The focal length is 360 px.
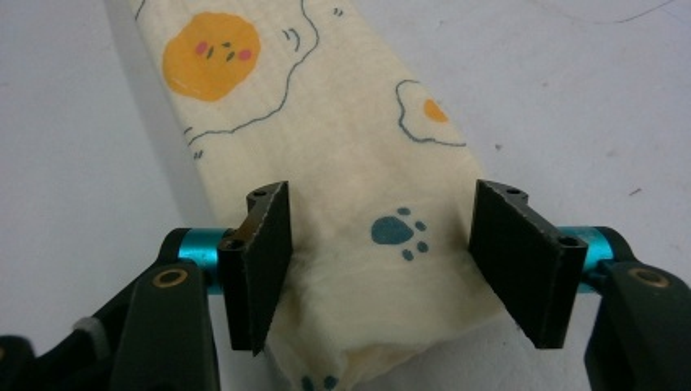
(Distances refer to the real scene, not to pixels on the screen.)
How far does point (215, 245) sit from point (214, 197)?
0.03 meters

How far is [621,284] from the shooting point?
0.191ft

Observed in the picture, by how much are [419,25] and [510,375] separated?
0.13 metres

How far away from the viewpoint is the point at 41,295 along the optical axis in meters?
0.11

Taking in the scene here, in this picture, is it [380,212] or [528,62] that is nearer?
[380,212]

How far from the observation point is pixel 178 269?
62 mm

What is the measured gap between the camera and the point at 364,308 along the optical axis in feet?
0.27

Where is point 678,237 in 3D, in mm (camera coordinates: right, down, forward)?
(99, 12, 104)

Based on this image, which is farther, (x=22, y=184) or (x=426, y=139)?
(x=22, y=184)

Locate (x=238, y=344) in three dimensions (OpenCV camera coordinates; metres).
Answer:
(-0.019, 0.027, 0.064)

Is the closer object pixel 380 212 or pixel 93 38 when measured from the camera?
pixel 380 212

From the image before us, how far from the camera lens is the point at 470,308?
8.4 centimetres

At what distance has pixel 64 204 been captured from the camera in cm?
12.1

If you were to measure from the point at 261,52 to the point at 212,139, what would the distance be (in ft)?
0.11

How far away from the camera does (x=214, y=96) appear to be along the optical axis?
10.9 centimetres

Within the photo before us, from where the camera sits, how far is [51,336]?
0.333ft

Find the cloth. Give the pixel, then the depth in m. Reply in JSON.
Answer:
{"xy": [326, 137], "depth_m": 0.103}

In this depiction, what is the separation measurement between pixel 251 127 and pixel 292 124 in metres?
0.01
